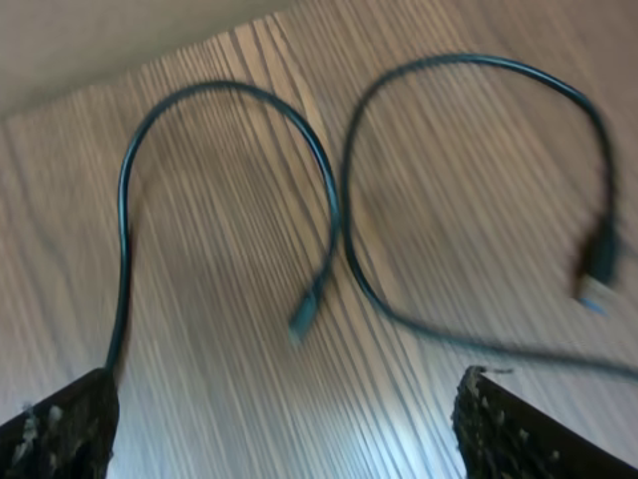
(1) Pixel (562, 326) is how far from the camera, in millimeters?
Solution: It's 223 millimeters away.
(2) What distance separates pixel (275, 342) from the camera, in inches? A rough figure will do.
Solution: 9 inches or so.
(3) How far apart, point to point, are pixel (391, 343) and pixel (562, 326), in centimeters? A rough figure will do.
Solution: Approximately 9 centimeters.
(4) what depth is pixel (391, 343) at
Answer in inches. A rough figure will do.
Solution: 9 inches or so.
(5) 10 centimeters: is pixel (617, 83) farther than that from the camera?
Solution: yes
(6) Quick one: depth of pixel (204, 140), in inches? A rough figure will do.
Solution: Roughly 9 inches from the viewpoint.
